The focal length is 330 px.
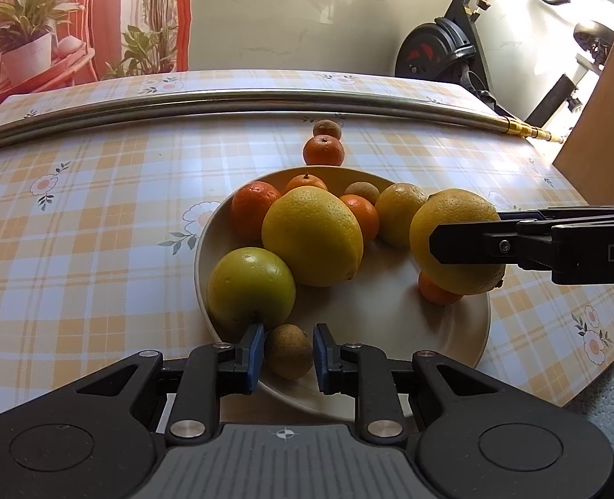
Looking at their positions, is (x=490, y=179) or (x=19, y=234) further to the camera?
(x=490, y=179)

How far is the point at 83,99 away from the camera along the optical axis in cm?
35.8

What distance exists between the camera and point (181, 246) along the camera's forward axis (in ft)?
0.748

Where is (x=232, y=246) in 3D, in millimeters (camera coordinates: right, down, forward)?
(-49, -2, 217)

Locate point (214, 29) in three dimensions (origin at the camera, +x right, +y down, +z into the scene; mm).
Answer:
(-364, -907, 1122)

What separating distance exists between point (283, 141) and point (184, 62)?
1.031 m

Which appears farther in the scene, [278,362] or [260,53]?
[260,53]

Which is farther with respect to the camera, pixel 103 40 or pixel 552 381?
pixel 103 40

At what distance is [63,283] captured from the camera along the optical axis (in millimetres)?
188

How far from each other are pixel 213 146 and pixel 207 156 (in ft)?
0.063

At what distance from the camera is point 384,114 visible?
0.405 m

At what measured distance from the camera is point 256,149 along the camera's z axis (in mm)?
319

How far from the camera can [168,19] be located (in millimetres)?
851

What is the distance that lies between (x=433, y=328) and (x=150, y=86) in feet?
1.498

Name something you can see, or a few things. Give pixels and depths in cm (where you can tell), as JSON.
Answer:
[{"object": "loose tangerine", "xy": [324, 149], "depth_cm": 29.1}, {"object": "small brown fruit", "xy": [289, 351], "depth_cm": 15.4}, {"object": "small tangerine", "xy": [438, 290]}, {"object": "large yellow lemon", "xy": [452, 206], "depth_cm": 16.1}]

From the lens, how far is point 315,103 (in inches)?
14.72

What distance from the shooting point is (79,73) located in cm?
60.0

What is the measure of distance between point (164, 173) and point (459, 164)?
0.331 metres
